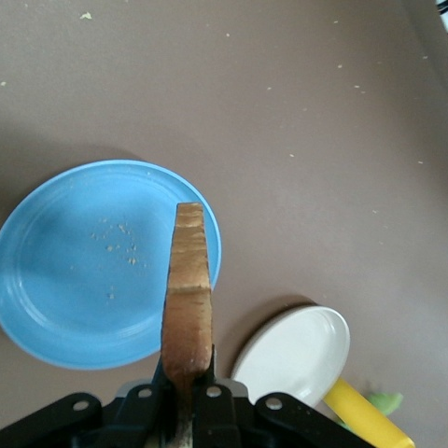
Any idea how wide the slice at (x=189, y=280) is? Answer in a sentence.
The slice at (x=189, y=280) is roughly 0.7 inches across.
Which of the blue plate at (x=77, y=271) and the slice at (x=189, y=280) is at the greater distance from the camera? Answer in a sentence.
Of the two, the blue plate at (x=77, y=271) and the slice at (x=189, y=280), the farther is the blue plate.
